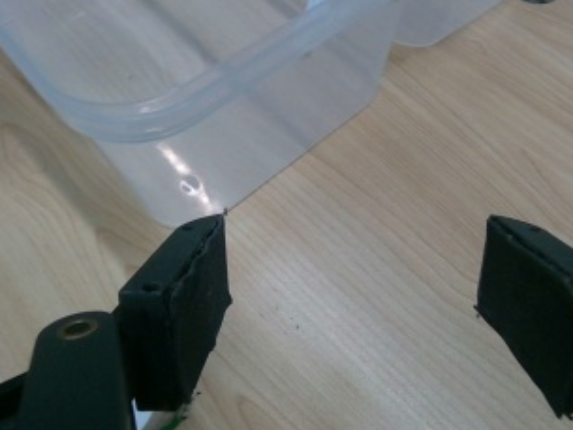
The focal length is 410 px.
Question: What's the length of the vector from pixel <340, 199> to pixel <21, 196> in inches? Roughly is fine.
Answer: About 7 inches.

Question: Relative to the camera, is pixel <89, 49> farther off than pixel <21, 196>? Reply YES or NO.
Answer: YES.

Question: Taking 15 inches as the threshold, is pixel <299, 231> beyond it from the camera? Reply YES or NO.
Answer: NO.

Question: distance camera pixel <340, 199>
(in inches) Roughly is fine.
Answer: About 9 inches.

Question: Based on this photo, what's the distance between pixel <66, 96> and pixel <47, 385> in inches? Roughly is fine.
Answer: About 4 inches.

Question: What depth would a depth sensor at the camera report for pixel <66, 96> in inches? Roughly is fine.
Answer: About 5 inches.

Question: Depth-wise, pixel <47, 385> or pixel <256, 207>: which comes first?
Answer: Pixel <47, 385>.

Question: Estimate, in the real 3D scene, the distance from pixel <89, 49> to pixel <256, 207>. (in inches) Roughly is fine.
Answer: About 6 inches.

